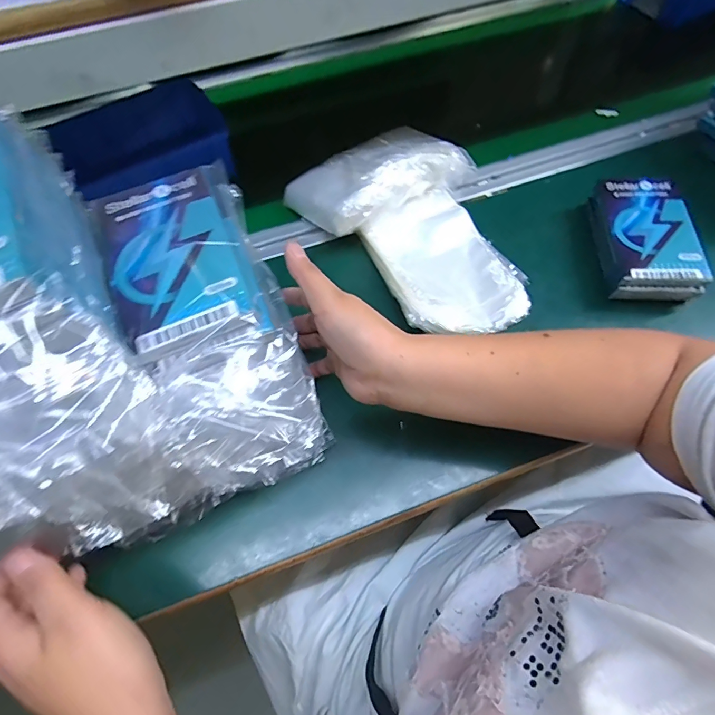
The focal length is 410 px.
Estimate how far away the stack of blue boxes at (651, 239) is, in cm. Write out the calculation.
Edge pixels: (651, 178), (651, 300)
True span ≈ 12.6 cm
Span in pixels = 300 - 178 = 122 px
Depth = focal length · true span / span in pixels = 410 · 12.6 / 122 = 42.3 cm
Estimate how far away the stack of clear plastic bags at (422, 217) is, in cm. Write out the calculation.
Edge pixels: (346, 150), (522, 319)
True span ≈ 25.4 cm
Span in pixels = √((522 - 346)² + (319 - 150)²) = 244 px
Depth = focal length · true span / span in pixels = 410 · 25.4 / 244 = 42.7 cm
